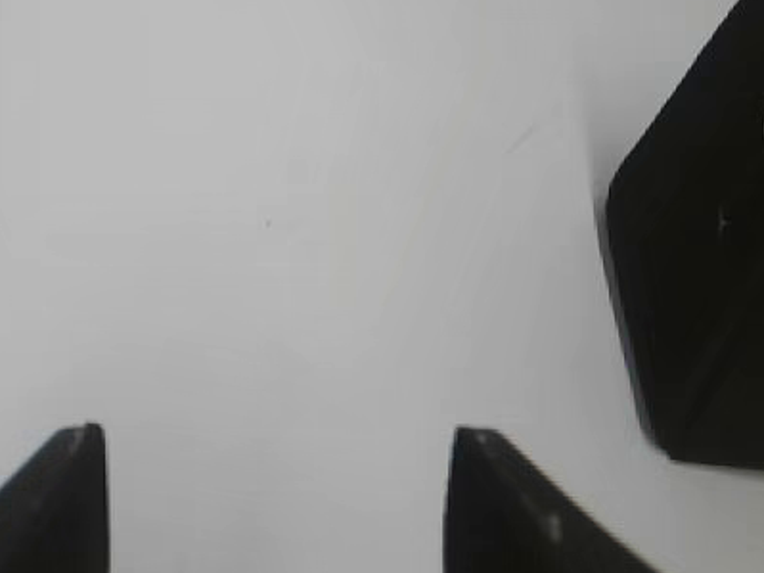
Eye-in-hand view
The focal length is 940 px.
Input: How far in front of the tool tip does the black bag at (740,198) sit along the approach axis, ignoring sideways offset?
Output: 22.5 cm
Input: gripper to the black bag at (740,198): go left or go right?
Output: right
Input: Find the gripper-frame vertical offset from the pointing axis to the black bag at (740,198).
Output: 2.9 cm down
